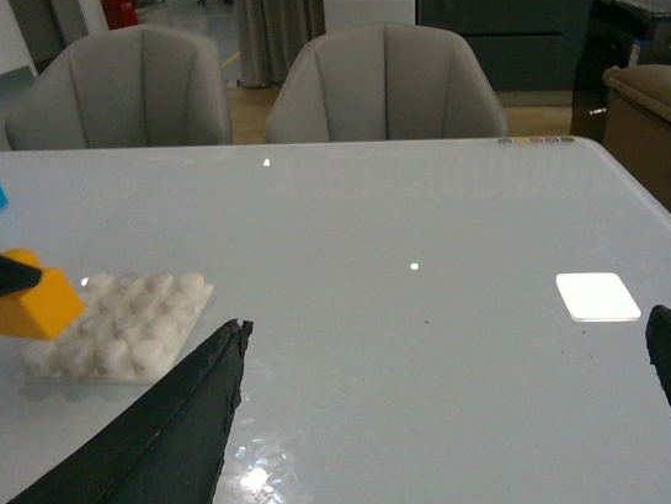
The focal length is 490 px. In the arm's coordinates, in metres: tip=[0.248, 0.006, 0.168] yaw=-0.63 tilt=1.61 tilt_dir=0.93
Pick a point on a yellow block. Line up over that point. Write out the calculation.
Yellow block: at (37, 312)
Spot straight below the gripper: below the image
Error right in the image ≈ -0.227 m
Error up in the image ≈ 0.161 m
Image right, in the arm's axes = (cos(yaw), sin(yaw)) = (cos(-0.63), sin(-0.63)) = (0.808, -0.589)
Image up, in the arm's axes = (-sin(yaw), cos(yaw)) = (0.589, 0.808)
Move = error right × image right + error up × image up = -0.227 × (0.808, -0.589) + 0.161 × (0.589, 0.808) = (-0.089, 0.264) m
Target = tip + move = (0.248, 0.006) + (-0.089, 0.264) = (0.159, 0.270) m
Distance to move = √((-0.089)² + 0.264²) = 0.279 m
Lined up before moving (within 0.02 m)? 0.279 ≥ 0.02, so no
